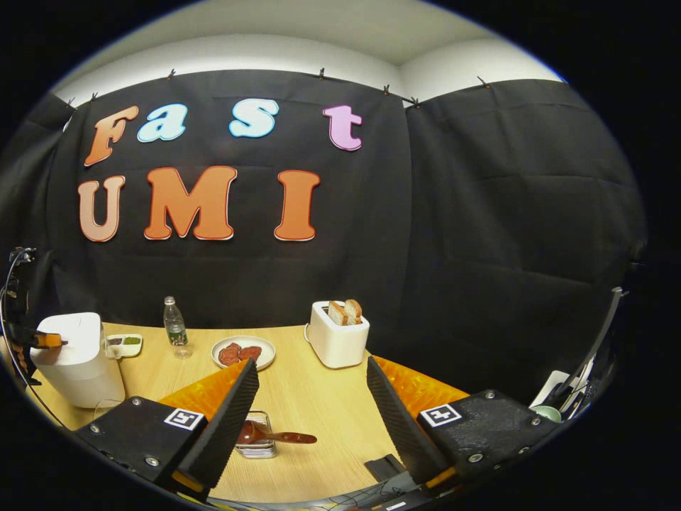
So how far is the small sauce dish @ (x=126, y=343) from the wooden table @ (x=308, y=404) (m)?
Around 0.646 m.
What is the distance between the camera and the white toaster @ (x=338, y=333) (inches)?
Roughly 21.4 in from the viewpoint.
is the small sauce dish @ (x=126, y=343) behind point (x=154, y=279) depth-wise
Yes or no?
No.
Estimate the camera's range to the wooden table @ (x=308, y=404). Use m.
Its depth is about 0.401 m.
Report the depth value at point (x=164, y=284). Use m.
Point (x=164, y=284) sits about 0.684 m away.
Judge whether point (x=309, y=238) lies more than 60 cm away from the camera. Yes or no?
Yes.
